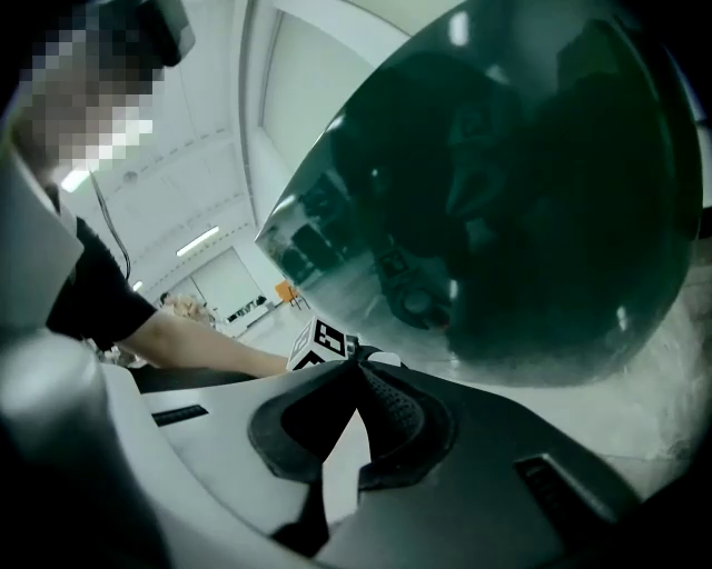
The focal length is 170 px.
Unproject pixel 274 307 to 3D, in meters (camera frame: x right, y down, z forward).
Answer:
(-2.721, 0.901, 5.235)

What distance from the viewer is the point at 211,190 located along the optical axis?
2.457 meters

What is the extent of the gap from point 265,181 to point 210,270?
168.48 inches

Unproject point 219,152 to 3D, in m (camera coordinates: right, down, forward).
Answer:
(-2.137, -1.999, 1.816)

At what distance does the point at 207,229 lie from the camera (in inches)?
131.09

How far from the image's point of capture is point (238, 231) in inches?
188.95

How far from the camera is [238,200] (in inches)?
126.52

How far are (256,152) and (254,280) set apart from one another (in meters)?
4.195

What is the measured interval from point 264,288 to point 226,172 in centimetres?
367.3

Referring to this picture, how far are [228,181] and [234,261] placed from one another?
9.791 ft

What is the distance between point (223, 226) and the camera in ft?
12.999

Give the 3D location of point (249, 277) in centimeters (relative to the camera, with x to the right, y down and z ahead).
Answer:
(-349.6, -9.5, 500.4)

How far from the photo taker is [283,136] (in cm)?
142.7

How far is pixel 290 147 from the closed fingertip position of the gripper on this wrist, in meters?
2.119

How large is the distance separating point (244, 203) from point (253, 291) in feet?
9.266

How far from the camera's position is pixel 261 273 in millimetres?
5117

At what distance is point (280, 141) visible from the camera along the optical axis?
1521mm

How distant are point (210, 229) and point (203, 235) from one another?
22.1cm

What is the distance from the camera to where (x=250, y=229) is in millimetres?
4949
